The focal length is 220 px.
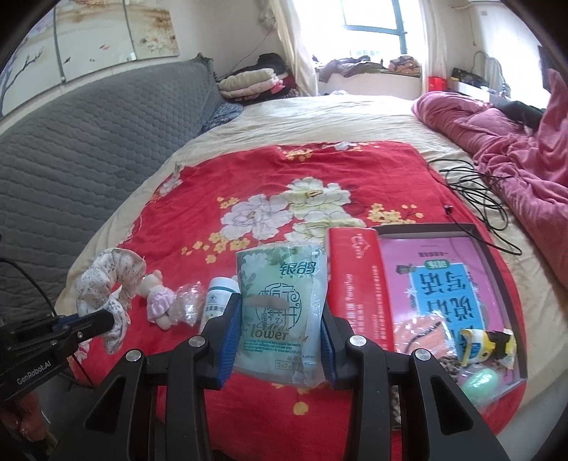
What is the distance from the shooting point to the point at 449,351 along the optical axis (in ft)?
0.61

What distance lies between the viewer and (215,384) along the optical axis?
2.53 inches

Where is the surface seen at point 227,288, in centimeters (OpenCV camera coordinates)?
(-7.5, 6.5, 30.4)

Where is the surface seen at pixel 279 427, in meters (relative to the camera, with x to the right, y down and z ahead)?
(0.000, 0.208, 0.182)

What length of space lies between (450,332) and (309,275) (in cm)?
26.3

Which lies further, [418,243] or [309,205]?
[309,205]

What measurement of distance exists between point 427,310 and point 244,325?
27.2 centimetres

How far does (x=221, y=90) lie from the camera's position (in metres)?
1.55

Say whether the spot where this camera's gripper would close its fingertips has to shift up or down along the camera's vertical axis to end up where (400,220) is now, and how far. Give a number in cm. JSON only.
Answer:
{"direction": "up", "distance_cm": 8.1}

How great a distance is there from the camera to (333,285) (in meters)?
0.22

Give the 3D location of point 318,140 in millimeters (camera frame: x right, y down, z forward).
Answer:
(144, -375, 734)

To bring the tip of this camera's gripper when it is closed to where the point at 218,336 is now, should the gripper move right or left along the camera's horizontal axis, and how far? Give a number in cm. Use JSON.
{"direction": "left", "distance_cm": 2.7}

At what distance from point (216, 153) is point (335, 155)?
0.48 metres

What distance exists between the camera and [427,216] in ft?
1.23

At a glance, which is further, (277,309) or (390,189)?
(390,189)

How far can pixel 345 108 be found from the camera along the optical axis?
3.547 ft

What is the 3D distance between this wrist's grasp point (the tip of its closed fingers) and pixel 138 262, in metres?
0.14

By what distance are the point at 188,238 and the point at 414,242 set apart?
1.492 feet

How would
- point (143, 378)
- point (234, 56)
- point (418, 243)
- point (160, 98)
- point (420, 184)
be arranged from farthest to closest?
point (234, 56) → point (160, 98) → point (420, 184) → point (418, 243) → point (143, 378)

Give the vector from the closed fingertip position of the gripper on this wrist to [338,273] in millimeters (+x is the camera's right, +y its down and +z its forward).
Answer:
(63, -3, 102)

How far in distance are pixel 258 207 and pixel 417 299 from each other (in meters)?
0.37

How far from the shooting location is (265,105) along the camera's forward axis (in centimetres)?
144.7

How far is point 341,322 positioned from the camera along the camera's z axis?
0.09m

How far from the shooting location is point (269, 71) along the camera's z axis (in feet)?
4.91

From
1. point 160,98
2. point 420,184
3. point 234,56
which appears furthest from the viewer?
point 234,56

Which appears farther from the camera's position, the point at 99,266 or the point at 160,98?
the point at 160,98

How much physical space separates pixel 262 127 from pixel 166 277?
87.8 centimetres
